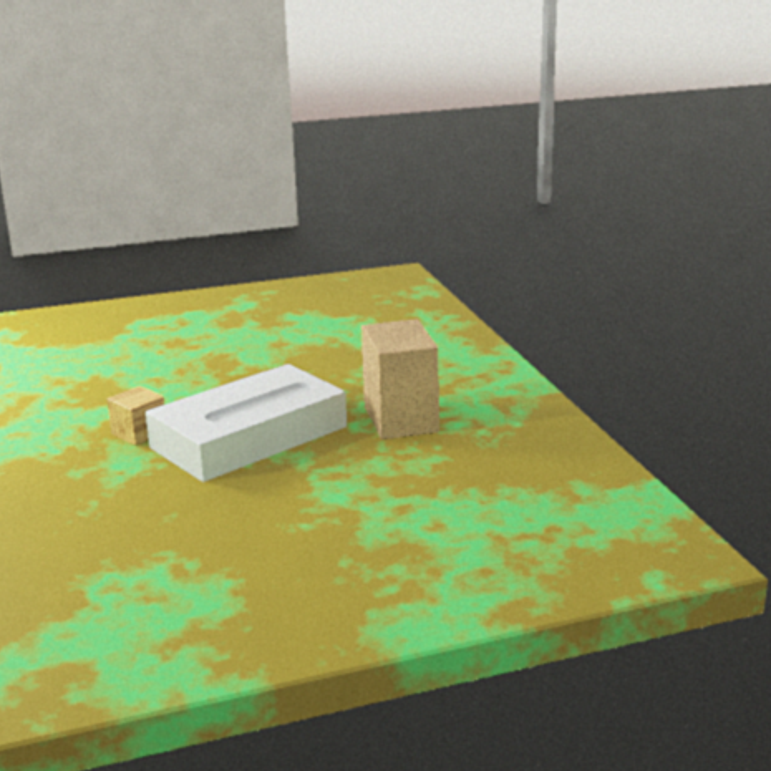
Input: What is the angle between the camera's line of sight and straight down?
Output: 66°
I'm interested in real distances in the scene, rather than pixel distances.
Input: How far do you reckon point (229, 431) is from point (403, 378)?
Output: 0.14 m
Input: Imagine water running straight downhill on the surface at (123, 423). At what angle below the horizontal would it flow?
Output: 90°
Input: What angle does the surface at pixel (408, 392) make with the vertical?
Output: 0°
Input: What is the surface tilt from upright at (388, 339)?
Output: 90°
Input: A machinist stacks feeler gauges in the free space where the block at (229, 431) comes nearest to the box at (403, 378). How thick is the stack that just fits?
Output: 0.02 m
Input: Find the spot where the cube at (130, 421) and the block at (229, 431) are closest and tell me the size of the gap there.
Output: 0.01 m
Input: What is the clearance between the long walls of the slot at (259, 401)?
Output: 0.02 m
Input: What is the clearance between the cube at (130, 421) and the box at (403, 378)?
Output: 0.17 m
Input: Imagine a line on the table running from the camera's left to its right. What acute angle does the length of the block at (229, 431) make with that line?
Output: 40°
